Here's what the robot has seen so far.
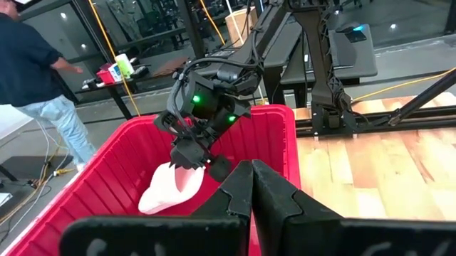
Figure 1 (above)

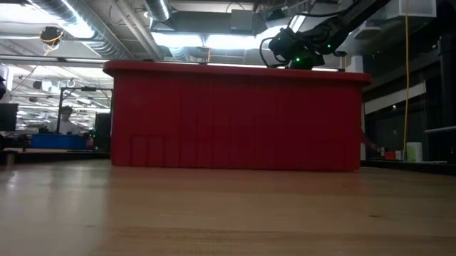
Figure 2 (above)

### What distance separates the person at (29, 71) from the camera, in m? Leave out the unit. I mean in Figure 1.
1.71

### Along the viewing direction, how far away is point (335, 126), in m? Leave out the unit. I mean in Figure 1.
0.70

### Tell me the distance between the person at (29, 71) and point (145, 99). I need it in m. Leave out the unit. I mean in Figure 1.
2.46

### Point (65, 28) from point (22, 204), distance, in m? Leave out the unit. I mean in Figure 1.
3.33

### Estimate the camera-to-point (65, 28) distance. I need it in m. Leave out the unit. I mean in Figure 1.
4.27

